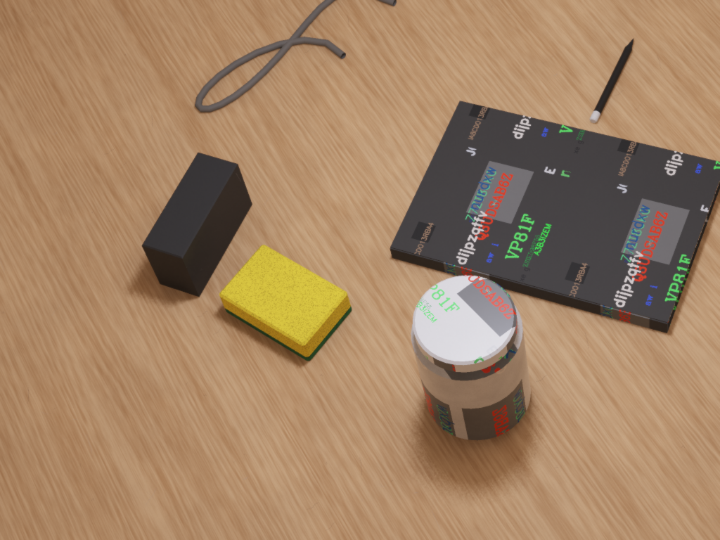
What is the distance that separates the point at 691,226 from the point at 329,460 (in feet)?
1.189

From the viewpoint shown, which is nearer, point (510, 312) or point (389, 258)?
point (510, 312)

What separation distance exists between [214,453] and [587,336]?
1.059 feet

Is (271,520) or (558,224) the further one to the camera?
(558,224)

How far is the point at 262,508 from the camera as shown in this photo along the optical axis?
1.270 m

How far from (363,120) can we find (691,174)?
307mm

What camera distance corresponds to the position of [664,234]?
1.333 meters

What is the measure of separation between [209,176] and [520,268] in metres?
0.282

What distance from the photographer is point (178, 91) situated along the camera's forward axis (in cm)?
152.3

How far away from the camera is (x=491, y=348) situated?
3.848 feet

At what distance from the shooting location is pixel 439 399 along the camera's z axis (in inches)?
48.36

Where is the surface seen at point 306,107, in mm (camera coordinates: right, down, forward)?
(-50, -152, 1487)

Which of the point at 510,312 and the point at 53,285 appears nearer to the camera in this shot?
the point at 510,312

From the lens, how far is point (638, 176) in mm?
1368

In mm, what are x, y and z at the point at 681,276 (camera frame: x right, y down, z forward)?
(266, 6, 1308)

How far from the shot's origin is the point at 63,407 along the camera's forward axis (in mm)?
1349

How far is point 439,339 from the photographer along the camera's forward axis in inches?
46.60
